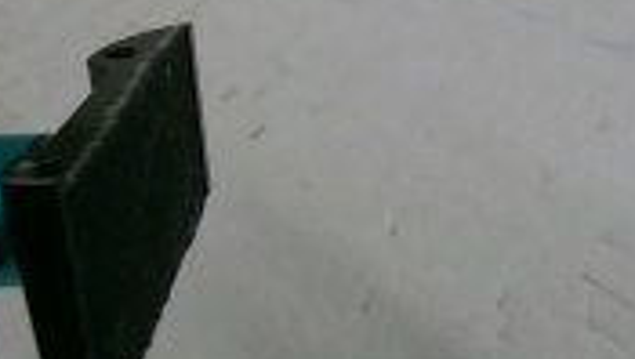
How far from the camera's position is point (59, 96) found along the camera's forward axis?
20.5cm

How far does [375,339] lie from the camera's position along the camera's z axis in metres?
0.163

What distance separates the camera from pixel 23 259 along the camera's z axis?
0.078 metres

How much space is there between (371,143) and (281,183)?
2.4cm

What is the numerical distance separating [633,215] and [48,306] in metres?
0.137

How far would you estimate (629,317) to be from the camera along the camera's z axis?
16.2 centimetres

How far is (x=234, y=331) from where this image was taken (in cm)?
16.6

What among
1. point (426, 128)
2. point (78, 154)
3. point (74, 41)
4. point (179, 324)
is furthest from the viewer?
point (74, 41)

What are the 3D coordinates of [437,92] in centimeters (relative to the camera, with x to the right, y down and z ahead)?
(3.1, -2.2, 19.9)

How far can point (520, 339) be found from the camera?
161mm

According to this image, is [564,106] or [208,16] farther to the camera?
[208,16]

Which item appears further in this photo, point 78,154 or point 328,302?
point 328,302

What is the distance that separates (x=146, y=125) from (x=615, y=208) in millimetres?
120

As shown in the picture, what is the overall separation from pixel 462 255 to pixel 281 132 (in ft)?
0.178

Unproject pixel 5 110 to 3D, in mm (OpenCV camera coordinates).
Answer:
(-77, -18, 203)

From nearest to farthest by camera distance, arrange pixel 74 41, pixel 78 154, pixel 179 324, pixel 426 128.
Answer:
1. pixel 78 154
2. pixel 179 324
3. pixel 426 128
4. pixel 74 41

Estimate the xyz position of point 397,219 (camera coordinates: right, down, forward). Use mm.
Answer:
(18, 9, 179)

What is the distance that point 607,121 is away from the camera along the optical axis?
190 mm

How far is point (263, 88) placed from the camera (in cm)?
20.3

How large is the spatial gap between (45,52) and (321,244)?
0.095 m

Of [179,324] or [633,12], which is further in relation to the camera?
[633,12]

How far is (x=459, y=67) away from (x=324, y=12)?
0.136 ft

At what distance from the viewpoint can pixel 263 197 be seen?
184 mm
